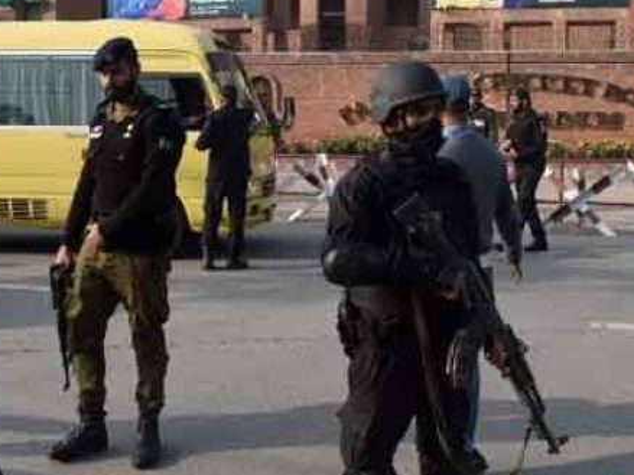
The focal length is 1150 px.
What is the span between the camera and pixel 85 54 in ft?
38.9

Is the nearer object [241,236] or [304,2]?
[241,236]

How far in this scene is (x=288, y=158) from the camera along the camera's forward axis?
2105cm

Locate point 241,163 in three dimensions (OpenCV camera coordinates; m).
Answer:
(-0.71, -0.70, 10.89)

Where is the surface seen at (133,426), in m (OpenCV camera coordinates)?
(-0.92, 0.95, 5.76)

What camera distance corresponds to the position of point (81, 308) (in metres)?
5.07

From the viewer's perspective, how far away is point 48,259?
12.0 meters

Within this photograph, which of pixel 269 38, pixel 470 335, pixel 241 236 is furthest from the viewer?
pixel 269 38

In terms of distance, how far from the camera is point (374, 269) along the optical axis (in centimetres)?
330

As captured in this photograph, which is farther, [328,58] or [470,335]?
[328,58]

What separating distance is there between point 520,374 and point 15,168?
931 cm

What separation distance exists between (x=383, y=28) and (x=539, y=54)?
81.6 feet

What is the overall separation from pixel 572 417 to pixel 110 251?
252cm

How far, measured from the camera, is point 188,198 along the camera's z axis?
11.7 meters

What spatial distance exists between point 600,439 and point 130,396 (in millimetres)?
2547

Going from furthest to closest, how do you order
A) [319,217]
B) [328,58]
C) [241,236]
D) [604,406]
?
[328,58], [319,217], [241,236], [604,406]

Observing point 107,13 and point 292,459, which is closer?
point 292,459

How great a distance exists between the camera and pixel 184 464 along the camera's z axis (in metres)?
5.20

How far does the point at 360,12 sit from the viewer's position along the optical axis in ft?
166

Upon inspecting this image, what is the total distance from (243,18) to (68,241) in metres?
35.8

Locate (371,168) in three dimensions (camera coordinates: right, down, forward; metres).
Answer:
(0.16, -0.21, 3.41)

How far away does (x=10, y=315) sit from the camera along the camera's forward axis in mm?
8689

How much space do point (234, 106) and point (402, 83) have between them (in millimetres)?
7631
